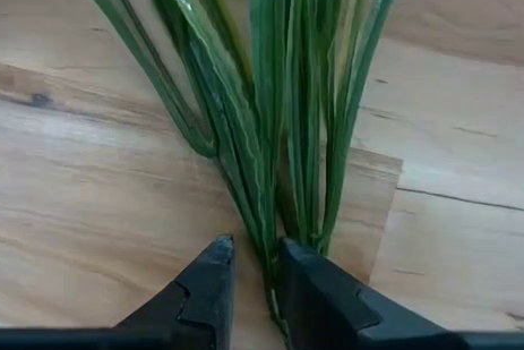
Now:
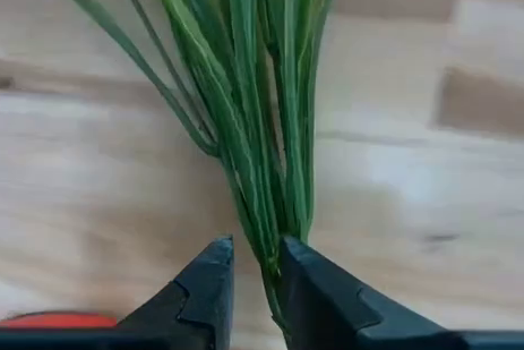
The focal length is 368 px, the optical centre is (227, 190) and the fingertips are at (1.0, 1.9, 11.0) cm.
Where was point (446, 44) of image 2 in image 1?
out of view
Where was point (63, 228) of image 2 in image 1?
[77, 268]
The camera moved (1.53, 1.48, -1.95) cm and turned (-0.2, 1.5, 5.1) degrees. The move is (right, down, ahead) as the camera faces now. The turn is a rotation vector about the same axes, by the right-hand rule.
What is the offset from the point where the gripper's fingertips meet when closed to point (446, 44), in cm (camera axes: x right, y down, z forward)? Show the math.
Same point in image 1: out of view, so can't triangulate
Estimated depth ≈ 12.7 cm
Right of the camera ≈ 7.7 cm
Down from the camera ≈ -5.1 cm
From the fingertips = (right, down, depth) − fingertips = (7.7, -5.1, 12.7) − (1.0, 1.9, 11.0) = (6.7, -7.0, 1.7) cm
Would closing now pinch that exact spot? no
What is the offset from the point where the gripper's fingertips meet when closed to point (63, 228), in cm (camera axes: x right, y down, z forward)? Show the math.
Same point in image 1: (77, 268)
Lens distortion: small
Corrected for the turn = (77, 268) rotated by (0.2, -1.5, -5.1) degrees = (73, 281)
Shift in y = 281 − 228 = 53 px
Pixels from centre = 281 − 190 = 91 px
Depth = (focal length × move down − pixels from centre × move ahead) / shift = (368 × 1.48 − 91 × (-1.95)) / 53 = (544.64 − (-177.45)) / 53 = 722.09 / 53 = 13.6 cm
Right of the camera = (x − centre x) × depth / focal length = (63 − 227) × 13.6 / 368 = -6.1 cm
Down from the camera = (y − centre y) × depth / focal length = (228 − 190) × 13.6 / 368 = 1.4 cm
From the fingertips = (right, down, depth) − fingertips = (-6.1, 1.4, 13.6) − (1.0, 1.9, 11.0) = (-7.1, -0.5, 2.6) cm
Would closing now pinch that exact spot? no
